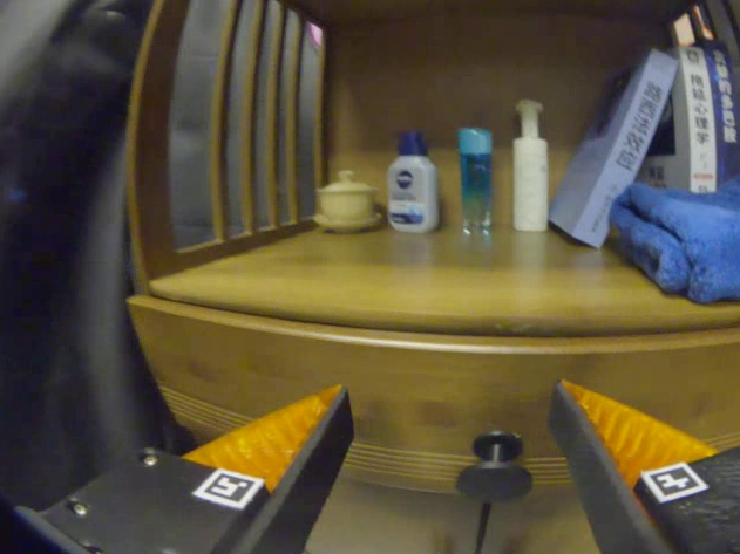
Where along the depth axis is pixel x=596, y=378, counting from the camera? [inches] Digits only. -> 6.2
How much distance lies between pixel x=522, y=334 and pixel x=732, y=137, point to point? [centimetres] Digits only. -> 34.5
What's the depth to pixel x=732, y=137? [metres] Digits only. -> 0.231
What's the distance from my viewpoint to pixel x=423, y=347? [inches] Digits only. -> 7.2
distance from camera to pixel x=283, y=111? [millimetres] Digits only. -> 442
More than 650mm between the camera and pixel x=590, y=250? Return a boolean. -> false
